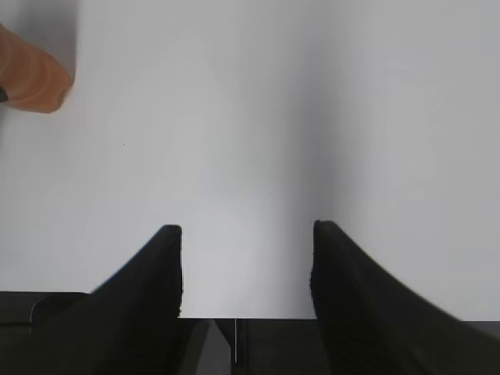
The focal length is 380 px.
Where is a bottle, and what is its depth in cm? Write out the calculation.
Pixel: (31, 74)
Edge pixels: (7, 102), (40, 49)
Apparent span = sqrt((40 - 7)**2 + (102 - 49)**2) = 62 px
Real span ~ 5.4 cm
Depth = focal length * real span / apparent span = 380 * 5.4 / 62 = 33.1 cm
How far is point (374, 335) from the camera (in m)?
0.069
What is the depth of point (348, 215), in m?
0.378
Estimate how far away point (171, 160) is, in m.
0.381
